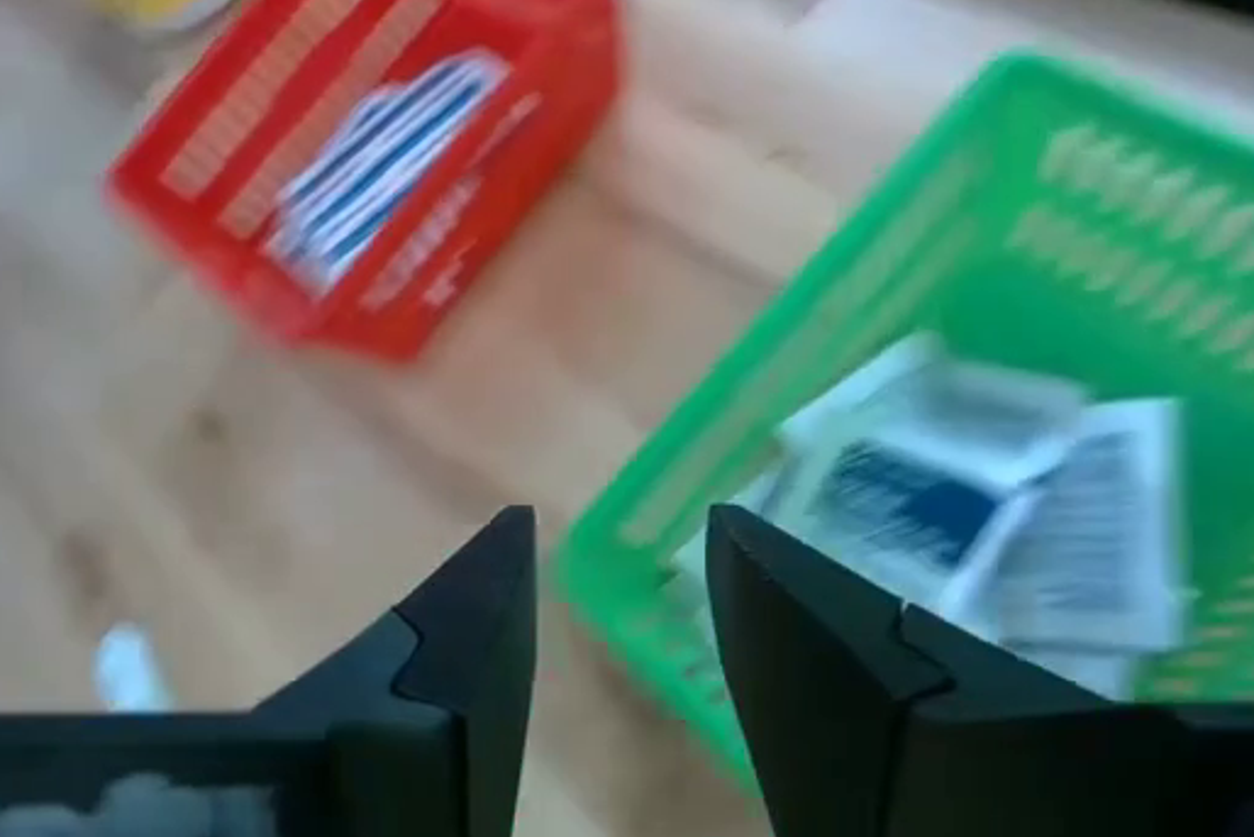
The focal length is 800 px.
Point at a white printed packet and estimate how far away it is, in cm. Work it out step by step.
Pixel: (1091, 596)
Edges: (1091, 408), (1091, 647)
Apparent size = 647 - 408 = 239 px
Physical size ≈ 4.8 cm
Depth = focal length · physical size / apparent size = 800 · 4.8 / 239 = 16.1 cm
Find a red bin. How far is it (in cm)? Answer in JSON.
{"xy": [333, 37], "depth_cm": 28.1}
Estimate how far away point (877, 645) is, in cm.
7.0
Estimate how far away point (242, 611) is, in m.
0.253
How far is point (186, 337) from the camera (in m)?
0.301
